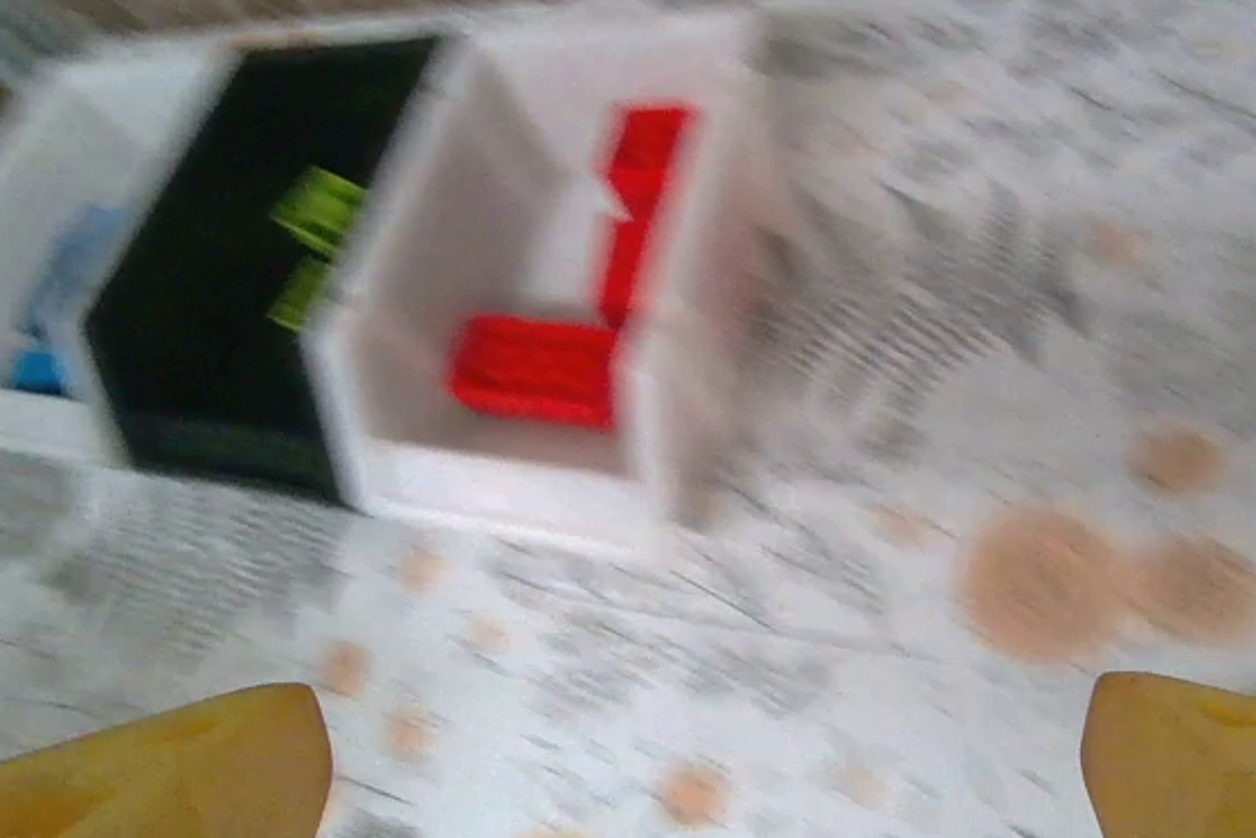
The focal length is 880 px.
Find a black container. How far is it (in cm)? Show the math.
Location: (205, 388)
Edges: (197, 473), (296, 47)
Size in the image = √((296 − 197)² + (473 − 47)²) = 437 px
Real size ≈ 17.8 cm
Depth = focal length × real size ÷ size in the image = 880 × 17.8 ÷ 437 = 35.8 cm
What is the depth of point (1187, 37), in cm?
33.0
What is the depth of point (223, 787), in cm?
7.5
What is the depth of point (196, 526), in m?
0.367
